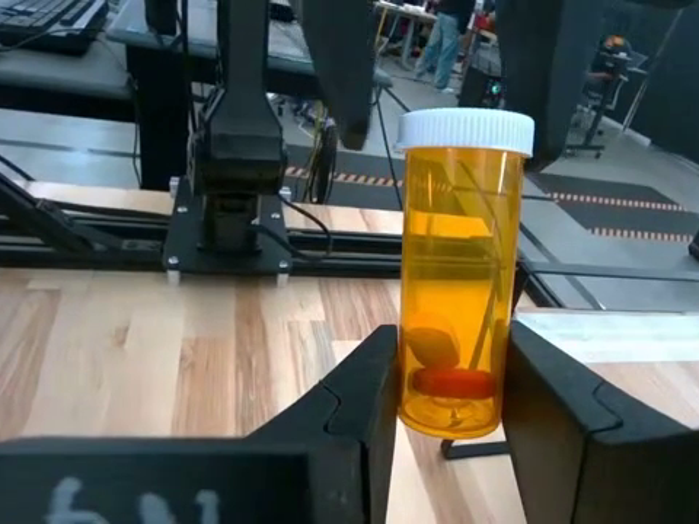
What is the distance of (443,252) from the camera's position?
0.295 feet

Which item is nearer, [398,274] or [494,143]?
[494,143]

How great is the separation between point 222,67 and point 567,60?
38.2 centimetres

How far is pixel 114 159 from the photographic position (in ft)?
8.62

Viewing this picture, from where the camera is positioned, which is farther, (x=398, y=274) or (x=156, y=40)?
(x=156, y=40)

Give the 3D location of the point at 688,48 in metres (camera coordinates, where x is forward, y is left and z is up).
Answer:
(4.448, -3.436, 2.174)

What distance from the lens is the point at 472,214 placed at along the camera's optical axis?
0.287 feet

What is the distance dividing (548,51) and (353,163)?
3.08m

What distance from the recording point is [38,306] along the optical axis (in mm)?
434

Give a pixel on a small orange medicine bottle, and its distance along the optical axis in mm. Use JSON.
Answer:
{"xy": [460, 275], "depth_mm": 90}

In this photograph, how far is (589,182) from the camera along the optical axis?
3655 mm

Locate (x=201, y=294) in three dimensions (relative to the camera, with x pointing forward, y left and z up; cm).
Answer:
(48.3, 14.4, -3.2)

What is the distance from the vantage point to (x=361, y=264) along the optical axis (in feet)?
1.82

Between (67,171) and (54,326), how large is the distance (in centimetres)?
236.0

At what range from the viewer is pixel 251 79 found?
426 millimetres

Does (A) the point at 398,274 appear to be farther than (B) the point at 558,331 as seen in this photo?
Yes

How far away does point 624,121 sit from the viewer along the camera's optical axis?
16.419 ft

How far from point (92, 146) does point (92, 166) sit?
10.49 inches
